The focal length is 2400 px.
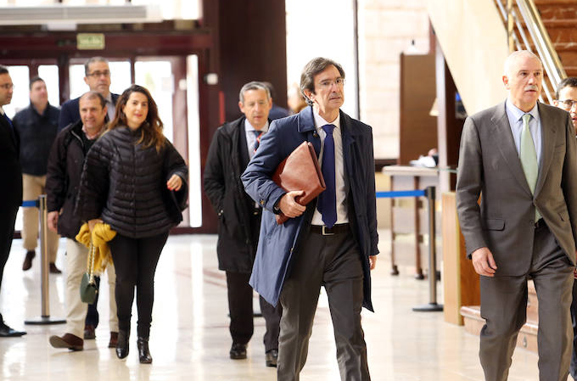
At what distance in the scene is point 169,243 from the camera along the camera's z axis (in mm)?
30692

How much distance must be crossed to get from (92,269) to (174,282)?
27.9 ft

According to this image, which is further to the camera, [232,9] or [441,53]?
[232,9]

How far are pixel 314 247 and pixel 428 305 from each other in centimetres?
858

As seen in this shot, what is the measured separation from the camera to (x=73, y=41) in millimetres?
31887

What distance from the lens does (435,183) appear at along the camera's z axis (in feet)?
70.0

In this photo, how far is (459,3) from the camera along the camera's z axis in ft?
58.8

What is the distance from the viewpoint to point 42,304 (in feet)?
57.9

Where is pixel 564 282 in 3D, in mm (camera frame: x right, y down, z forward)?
(1091, 362, 9463)

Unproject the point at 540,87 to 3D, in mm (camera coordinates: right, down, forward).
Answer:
(1009, -412, 9618)

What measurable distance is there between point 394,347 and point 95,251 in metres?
2.11

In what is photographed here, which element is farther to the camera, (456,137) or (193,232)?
(193,232)

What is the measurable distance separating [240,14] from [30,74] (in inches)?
121

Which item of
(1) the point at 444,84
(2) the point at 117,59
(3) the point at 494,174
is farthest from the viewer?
(2) the point at 117,59

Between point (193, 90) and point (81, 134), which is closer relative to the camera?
point (81, 134)

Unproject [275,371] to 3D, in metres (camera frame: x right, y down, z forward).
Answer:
(-0.07, 1.01, 13.44)

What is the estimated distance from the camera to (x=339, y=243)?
9.83 m

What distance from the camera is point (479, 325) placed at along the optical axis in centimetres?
1552

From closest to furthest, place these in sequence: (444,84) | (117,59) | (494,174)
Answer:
1. (494,174)
2. (444,84)
3. (117,59)

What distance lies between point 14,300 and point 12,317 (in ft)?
6.48

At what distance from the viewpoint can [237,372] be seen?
13390 mm

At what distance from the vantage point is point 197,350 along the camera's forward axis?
591 inches

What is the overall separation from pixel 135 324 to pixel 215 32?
51.5 feet
